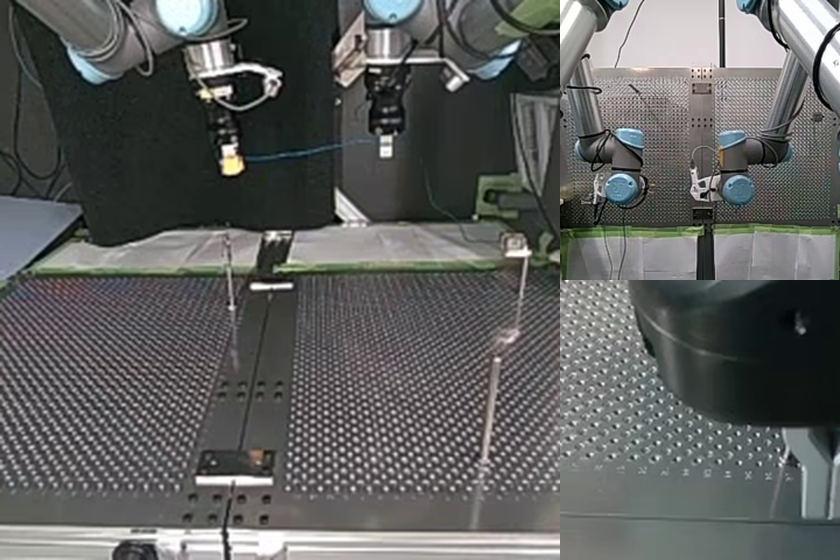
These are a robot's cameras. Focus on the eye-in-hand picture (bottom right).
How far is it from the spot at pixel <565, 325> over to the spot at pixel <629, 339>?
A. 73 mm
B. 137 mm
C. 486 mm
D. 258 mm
A
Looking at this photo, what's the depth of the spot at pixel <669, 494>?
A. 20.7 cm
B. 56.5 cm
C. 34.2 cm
B
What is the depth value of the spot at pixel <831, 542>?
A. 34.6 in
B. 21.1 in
B
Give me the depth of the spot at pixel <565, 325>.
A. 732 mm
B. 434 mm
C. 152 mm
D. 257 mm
A
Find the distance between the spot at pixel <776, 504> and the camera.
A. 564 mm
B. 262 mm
A
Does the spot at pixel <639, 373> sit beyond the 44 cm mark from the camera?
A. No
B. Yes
B
